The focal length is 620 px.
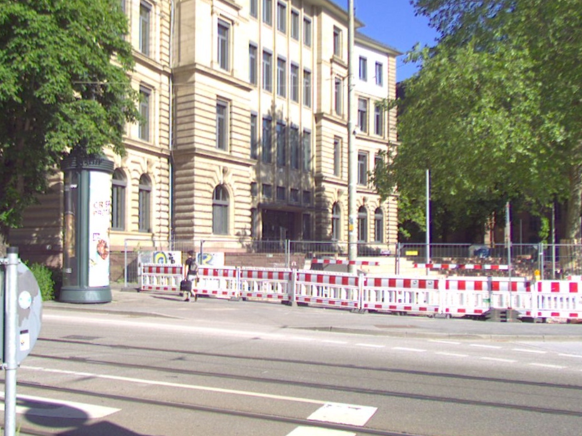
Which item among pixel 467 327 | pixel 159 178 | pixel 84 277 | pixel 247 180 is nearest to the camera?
pixel 467 327

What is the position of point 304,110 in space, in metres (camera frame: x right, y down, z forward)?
(0.78, -7.39, 45.50)

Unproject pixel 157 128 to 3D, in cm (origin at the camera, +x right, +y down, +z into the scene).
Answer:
(-719, -474, 3329)

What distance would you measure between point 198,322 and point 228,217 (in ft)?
69.8

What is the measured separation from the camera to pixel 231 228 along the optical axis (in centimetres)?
3621

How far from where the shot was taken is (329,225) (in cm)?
4705

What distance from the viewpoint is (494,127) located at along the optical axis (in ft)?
87.4

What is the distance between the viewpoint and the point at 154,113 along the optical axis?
108ft

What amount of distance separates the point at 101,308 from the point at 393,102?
785 inches

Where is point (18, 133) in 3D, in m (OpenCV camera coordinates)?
(-8.27, -2.55, 17.99)

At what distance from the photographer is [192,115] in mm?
33341

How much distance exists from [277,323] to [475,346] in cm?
482

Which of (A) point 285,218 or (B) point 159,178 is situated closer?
(B) point 159,178

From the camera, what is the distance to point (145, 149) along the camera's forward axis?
1240 inches

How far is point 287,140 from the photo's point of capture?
43079 mm

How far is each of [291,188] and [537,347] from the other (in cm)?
3234

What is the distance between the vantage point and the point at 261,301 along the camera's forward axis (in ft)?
72.5

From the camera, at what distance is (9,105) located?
1790 centimetres

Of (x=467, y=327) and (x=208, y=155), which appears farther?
(x=208, y=155)

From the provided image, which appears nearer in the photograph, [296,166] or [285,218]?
[296,166]

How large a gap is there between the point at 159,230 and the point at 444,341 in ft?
75.4

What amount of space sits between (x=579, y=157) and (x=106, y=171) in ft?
68.5

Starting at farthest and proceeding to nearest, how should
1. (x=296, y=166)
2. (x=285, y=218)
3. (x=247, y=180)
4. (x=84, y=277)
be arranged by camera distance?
1. (x=285, y=218)
2. (x=296, y=166)
3. (x=247, y=180)
4. (x=84, y=277)
